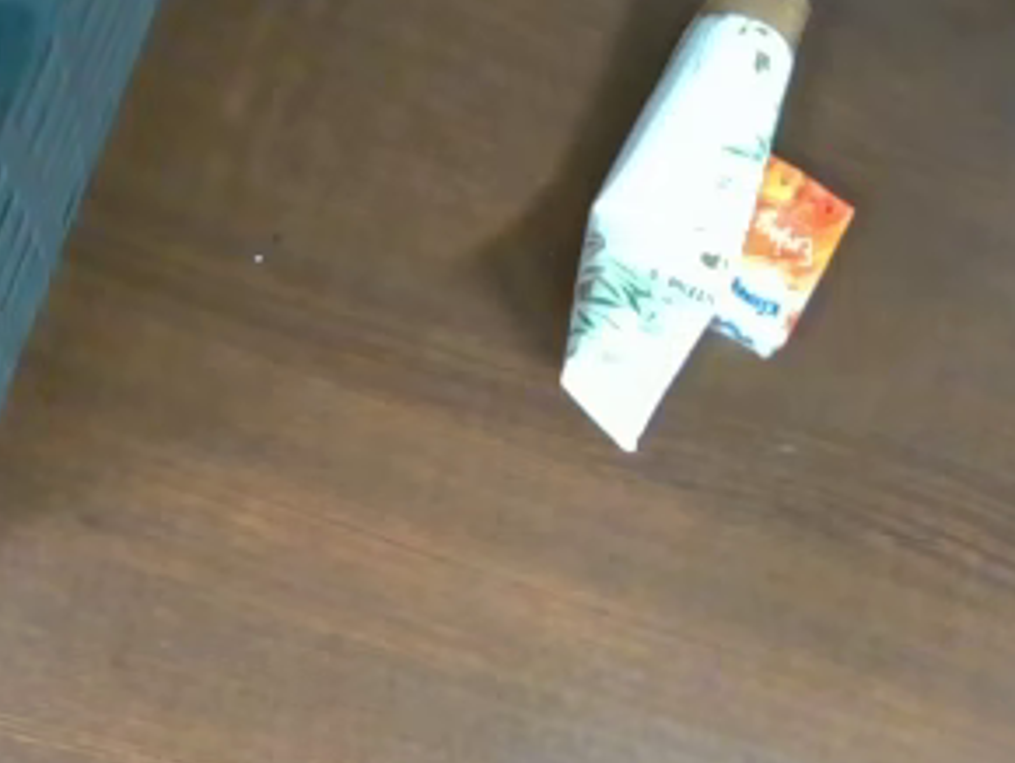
> Check the length of the orange packet located at (803, 218). Measure in meters. Round it.
0.08
> Jaw opening for the orange packet located at (803, 218) (meters)? Round it.
0.04
> From the camera, how far is the orange packet located at (803, 218) (meters)? Round it.
0.50
